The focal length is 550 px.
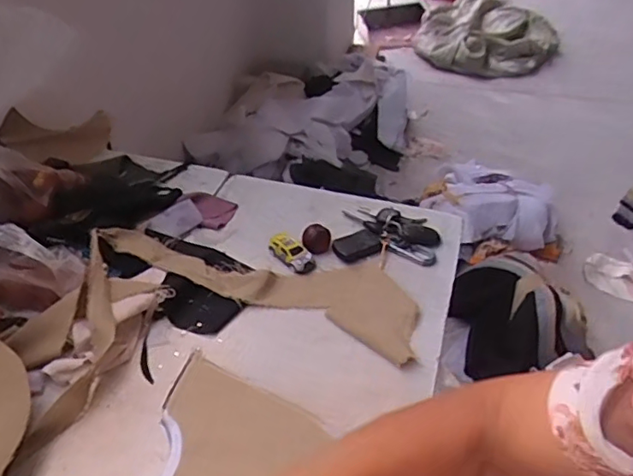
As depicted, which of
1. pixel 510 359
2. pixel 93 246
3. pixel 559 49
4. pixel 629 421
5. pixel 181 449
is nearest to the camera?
pixel 629 421

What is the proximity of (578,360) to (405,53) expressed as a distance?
156.7 cm

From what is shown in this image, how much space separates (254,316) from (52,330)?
20.4cm

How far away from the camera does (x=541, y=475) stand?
0.33m

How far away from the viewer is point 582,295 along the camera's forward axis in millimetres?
1149

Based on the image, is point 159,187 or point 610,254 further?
point 610,254

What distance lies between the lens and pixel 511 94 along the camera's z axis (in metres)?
1.89

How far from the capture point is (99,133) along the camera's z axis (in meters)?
0.88

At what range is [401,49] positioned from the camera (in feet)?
7.12

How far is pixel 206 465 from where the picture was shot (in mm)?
402

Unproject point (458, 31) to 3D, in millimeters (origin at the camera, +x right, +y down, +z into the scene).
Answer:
(562, -819, 2191)

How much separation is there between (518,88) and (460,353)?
1.20 m

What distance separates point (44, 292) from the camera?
55.3cm

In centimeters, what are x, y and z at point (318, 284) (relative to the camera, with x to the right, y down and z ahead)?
(0.2, 5.4, 63.8)

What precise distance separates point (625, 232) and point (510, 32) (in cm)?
112.0

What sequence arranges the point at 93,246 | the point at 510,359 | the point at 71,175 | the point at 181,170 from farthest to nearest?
the point at 510,359, the point at 181,170, the point at 71,175, the point at 93,246

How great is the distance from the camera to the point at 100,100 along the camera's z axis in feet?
4.28

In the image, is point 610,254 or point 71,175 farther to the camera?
point 610,254

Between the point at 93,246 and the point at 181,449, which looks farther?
the point at 93,246

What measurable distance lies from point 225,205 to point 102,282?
218 millimetres

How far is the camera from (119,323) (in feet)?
1.86

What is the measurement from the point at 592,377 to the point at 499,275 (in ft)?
2.59

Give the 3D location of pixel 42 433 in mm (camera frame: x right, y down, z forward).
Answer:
(-248, 177, 500)
